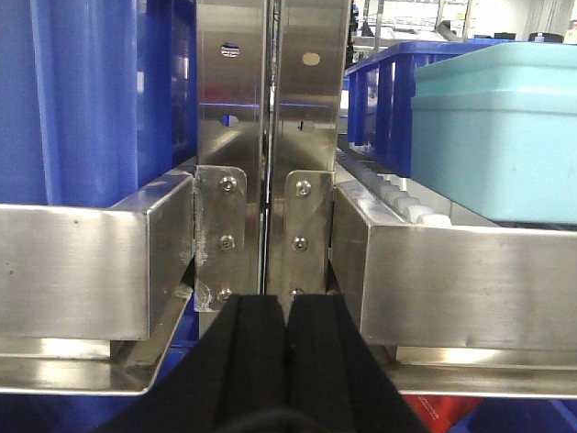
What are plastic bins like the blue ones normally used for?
They are normally used for storing and carrying items.
From this vantage point, how far off is the bin at pixel <501, 133>?
0.323 m.
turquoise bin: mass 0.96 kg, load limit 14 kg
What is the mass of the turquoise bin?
The turquoise bin has a mass of 0.96 kg.
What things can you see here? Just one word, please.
Bins
In terms of distance to the camera, which is greater: point <271, 269> or the rail at pixel <473, 284>?
Point <271, 269>.
Between point <378, 384> and point <26, 64>, which is nearer the lens?
Point <378, 384>.
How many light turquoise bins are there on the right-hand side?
Just one.
Point <46, 121> or point <239, 421>, farther from camera?
Point <46, 121>.
